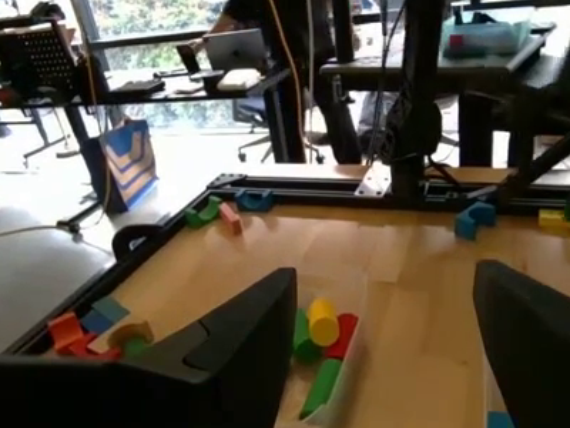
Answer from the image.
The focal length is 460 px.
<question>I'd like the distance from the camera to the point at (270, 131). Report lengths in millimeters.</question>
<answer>2661 millimeters</answer>
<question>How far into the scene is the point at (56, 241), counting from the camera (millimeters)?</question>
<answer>2912 millimeters</answer>
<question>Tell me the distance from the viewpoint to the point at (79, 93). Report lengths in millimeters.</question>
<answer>2396 millimeters</answer>
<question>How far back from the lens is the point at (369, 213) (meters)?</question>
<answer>0.748 meters</answer>
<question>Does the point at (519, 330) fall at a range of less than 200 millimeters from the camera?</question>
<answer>Yes</answer>
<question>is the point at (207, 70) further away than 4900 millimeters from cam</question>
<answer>No</answer>
